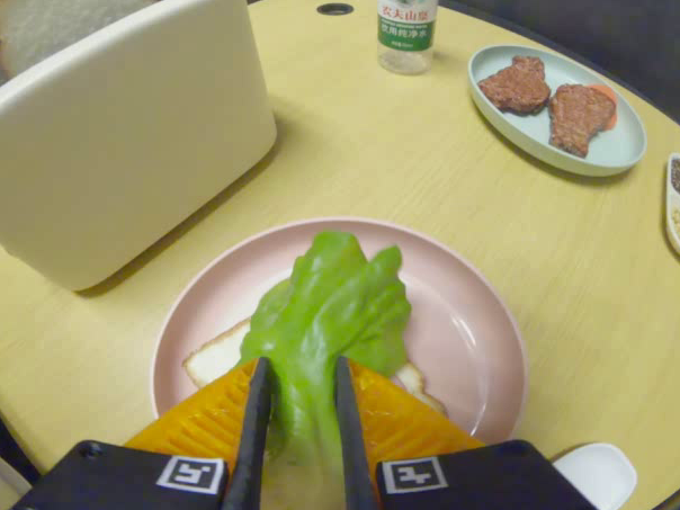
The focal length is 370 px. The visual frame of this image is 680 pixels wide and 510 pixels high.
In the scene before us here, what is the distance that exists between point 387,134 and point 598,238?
21.1 centimetres

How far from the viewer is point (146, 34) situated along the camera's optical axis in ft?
0.422

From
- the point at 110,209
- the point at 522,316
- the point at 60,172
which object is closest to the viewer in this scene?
the point at 60,172

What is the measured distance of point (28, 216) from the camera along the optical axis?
0.147 metres

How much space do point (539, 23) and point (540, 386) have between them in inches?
24.42

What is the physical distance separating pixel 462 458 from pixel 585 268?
0.238 metres

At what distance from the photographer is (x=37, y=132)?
120 millimetres

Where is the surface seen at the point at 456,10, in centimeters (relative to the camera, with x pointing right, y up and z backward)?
(22.0, 48.6, -49.2)

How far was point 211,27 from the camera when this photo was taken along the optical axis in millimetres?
155

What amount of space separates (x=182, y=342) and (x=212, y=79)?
0.179m

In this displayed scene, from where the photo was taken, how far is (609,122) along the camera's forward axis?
292mm

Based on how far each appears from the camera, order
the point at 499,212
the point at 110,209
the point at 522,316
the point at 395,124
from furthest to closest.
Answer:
the point at 395,124, the point at 499,212, the point at 522,316, the point at 110,209

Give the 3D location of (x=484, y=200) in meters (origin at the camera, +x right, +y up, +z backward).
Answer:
(0.113, 0.046, -0.270)

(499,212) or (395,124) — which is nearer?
(499,212)

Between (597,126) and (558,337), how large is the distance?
24.0 cm

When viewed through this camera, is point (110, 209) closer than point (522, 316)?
Yes

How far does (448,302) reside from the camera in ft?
0.704

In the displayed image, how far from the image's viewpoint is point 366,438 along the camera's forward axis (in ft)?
0.298

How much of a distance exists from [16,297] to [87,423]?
143 millimetres

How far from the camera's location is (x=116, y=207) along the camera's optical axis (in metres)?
0.194

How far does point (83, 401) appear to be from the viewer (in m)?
0.191

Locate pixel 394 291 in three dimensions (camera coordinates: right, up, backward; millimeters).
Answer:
(26, -20, -174)

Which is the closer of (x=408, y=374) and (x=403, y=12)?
(x=408, y=374)
